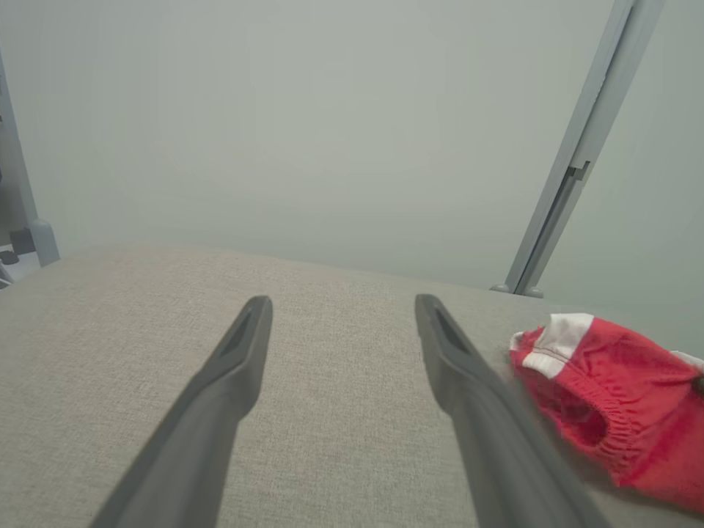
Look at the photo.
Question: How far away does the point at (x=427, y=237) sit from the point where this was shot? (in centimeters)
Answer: approx. 70.5 cm

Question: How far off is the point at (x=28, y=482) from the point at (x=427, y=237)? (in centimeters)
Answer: approx. 63.9 cm

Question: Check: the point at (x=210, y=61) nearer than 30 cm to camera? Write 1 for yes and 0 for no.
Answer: 0

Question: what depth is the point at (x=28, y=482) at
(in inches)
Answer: approx. 6.7 in

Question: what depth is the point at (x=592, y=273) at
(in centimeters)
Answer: approx. 73.1 cm

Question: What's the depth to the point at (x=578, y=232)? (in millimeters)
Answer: approx. 696 mm

